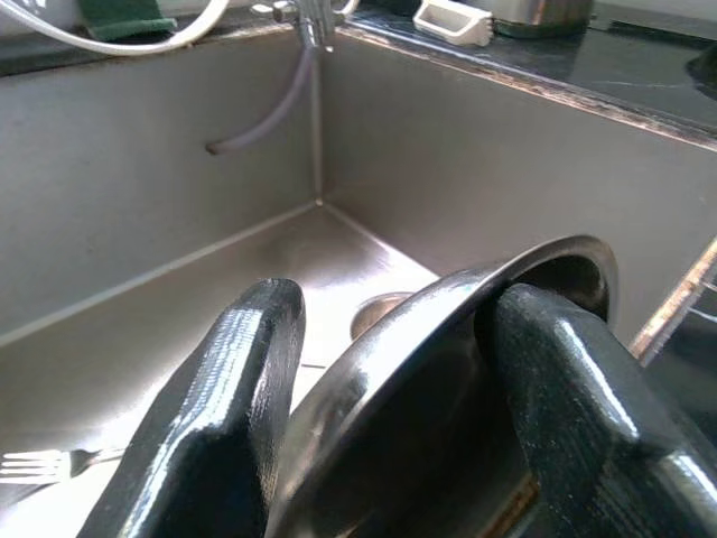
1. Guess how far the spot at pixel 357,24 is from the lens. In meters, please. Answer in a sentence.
In this image, the depth of the spot at pixel 357,24 is roughly 0.448m.
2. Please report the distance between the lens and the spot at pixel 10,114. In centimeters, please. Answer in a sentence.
The range from the camera to the spot at pixel 10,114 is 34.1cm.
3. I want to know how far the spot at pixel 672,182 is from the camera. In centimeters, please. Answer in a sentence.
The spot at pixel 672,182 sits 29.0cm from the camera.
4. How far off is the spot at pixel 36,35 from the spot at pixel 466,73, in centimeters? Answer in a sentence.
The spot at pixel 466,73 and the spot at pixel 36,35 are 33.0cm apart.
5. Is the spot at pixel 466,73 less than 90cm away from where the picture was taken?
Yes
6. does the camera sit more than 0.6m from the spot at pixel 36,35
No
